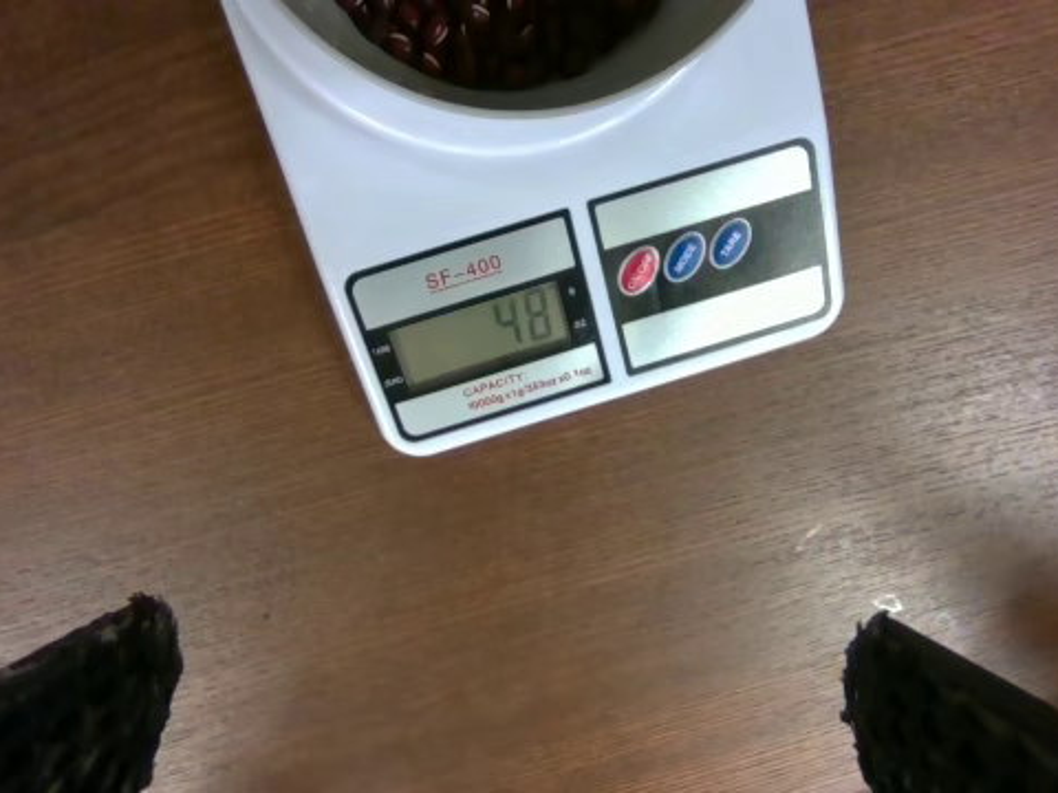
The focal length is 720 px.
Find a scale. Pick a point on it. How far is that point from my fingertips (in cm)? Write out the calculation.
Where the fingertips would meet: at (519, 651), depth ≈ 9.5 cm
Scale: at (571, 234), depth ≈ 20.9 cm
Ahead = object depth - fingertip depth = 20.9 - 9.5 = 11.4 cm
Right of the fingertips ≈ 1.4 cm
Down from the fingertips ≈ -8.1 cm
Distance = sqrt(ahead^2 + right^2 + down^2) = sqrt(11.4^2 + 1.4^2 + (-8.1)^2) = 14.1 cm
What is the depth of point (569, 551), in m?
0.258
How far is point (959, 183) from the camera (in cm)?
23.7
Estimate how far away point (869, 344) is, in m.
0.248
